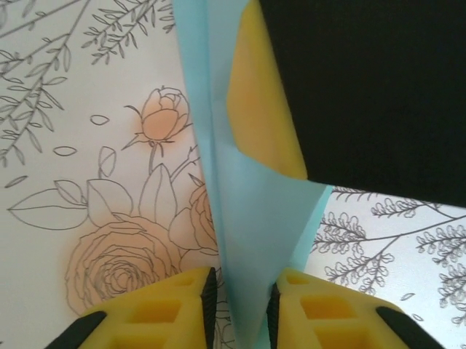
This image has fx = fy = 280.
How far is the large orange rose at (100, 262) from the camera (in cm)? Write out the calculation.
Actual size ≈ 3.7 cm
Edge pixels: (65, 278), (167, 235)
Size in pixels = sqrt((167 - 65)^2 + (278 - 235)^2) = 111 px
Distance = focal length * actual size / size in pixels = 280 * 3.7 / 111 = 9.3 cm
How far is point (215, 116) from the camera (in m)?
0.096
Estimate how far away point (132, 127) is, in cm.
9.7
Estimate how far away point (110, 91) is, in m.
0.097
